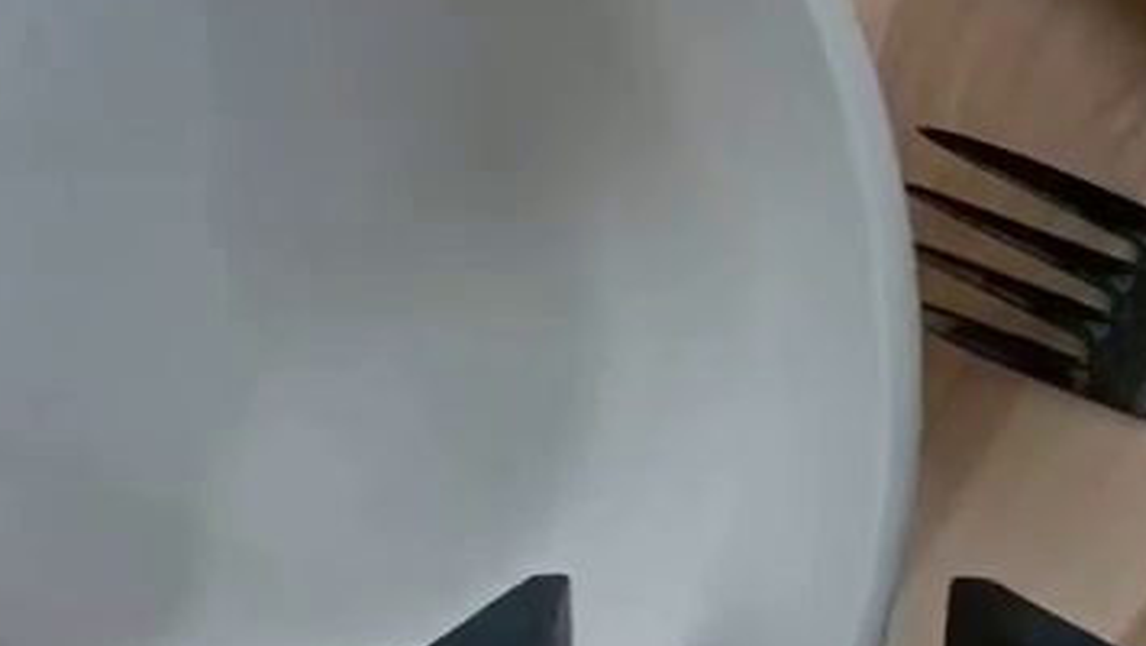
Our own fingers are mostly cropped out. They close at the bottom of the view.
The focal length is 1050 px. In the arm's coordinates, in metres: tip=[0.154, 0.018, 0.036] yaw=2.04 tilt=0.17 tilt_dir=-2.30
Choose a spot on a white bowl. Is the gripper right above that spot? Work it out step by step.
White bowl: pixel (272, 243)
Where the gripper would land: (775, 633)
Offset right in the image ≈ -0.070 m
Offset up in the image ≈ 0.042 m
Image right, in the arm's axes = (cos(yaw), sin(yaw)) = (cos(2.04), sin(2.04)) = (-0.452, 0.892)
Image up, in the arm's axes = (-sin(yaw), cos(yaw)) = (-0.892, -0.452)
Move = offset right × image right + offset up × image up = -0.070 × (-0.452, 0.892) + 0.042 × (-0.892, -0.452) = (-0.006, -0.081) m
Target = tip + move = (0.154, 0.018) + (-0.006, -0.081) = (0.148, -0.063) m
Length of the move = √((-0.006)² + (-0.081)²) = 0.081 m
Lined up (within 0.02 m)? 0.081 ≥ 0.02, so no
